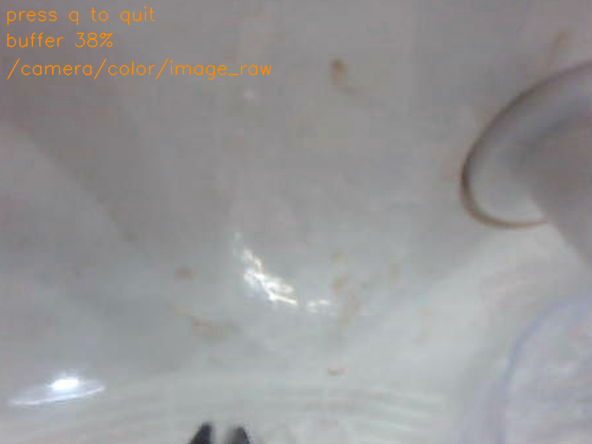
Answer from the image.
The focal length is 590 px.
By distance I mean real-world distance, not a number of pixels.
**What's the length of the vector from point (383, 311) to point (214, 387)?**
4 centimetres or so.

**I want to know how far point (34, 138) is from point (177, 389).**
About 7 centimetres apart.

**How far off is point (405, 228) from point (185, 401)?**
Somewhere around 6 centimetres.

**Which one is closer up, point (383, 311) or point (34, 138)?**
The nearer one is point (34, 138).

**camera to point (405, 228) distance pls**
Roughly 10 centimetres.

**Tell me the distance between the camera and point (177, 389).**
12 centimetres.

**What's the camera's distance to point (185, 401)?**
I'd estimate 13 centimetres.

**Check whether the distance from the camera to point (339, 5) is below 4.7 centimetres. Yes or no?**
No

